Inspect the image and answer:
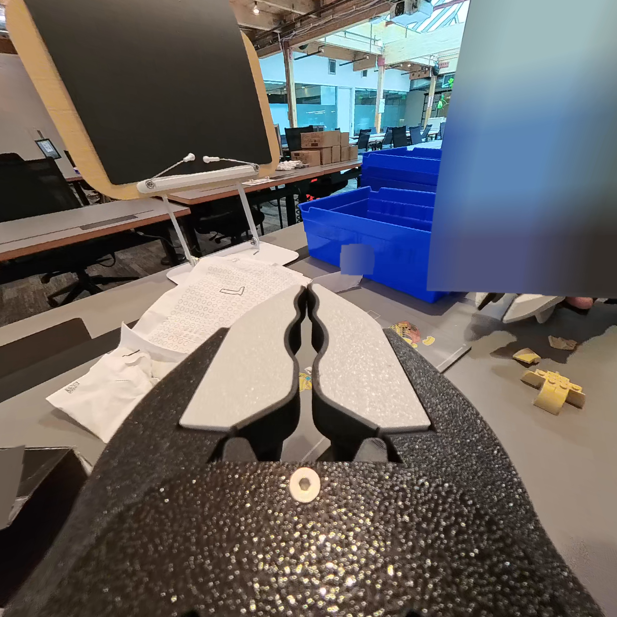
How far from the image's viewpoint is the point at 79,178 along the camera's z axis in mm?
2922

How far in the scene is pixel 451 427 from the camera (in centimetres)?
6.3

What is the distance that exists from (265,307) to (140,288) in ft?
1.474

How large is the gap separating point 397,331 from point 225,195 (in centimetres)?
165.0

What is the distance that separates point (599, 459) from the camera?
0.192m

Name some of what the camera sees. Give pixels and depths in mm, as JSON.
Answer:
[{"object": "white perforated paper bag", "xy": [213, 300], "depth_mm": 346}, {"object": "grey table", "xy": [534, 467], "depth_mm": 191}, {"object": "white stand", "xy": [199, 179], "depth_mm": 442}]

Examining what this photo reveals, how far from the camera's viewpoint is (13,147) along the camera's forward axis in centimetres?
498.2

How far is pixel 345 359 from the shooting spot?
0.268 feet

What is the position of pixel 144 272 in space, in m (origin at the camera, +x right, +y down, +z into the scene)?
(-1.595, -0.345, 2.517)

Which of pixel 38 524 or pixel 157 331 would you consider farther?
pixel 157 331

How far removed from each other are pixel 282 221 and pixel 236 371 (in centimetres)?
348.1

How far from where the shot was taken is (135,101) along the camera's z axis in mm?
382

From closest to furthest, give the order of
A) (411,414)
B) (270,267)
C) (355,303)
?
(411,414) < (355,303) < (270,267)

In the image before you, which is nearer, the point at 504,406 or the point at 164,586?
the point at 164,586

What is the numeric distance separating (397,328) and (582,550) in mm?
214

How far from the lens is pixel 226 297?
0.349 m

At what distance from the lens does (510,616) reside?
0.118ft

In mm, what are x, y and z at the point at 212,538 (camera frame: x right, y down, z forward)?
(-16, 38, 42)
